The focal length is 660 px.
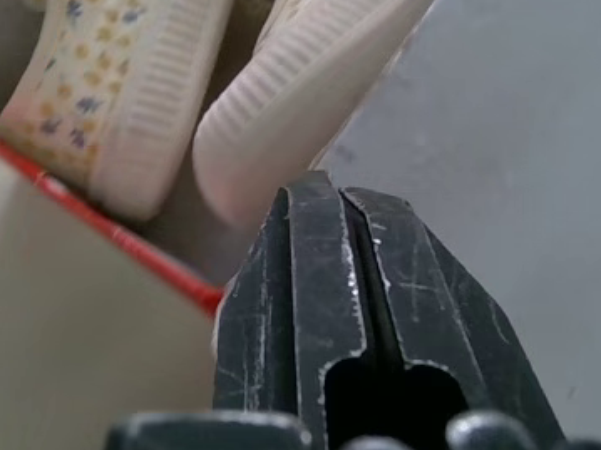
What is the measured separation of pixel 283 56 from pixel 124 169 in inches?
2.48

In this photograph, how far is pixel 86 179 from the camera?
0.213m

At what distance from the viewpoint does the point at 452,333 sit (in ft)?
0.212

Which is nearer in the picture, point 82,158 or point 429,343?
point 429,343

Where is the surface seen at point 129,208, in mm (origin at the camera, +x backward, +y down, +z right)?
(-218, -6, -56)

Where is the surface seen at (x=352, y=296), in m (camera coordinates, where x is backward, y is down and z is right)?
(-0.066, 0.007, 0.005)

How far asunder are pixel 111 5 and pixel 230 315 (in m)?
0.176

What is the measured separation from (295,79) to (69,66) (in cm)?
7.7

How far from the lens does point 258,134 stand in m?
0.192

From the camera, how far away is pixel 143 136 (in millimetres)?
210

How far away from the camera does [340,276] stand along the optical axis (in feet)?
0.223

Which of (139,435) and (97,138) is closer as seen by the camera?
(139,435)

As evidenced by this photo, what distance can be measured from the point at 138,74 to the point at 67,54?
2.5cm

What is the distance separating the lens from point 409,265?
0.233ft

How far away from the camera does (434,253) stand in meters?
0.074

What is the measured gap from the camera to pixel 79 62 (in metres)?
0.211

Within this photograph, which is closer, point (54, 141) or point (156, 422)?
point (156, 422)

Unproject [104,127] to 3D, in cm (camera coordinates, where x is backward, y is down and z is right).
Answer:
(-21.0, -3.1, -6.2)

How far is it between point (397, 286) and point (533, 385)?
0.015 m

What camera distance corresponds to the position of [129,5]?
213 millimetres

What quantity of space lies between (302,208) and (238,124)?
121 millimetres
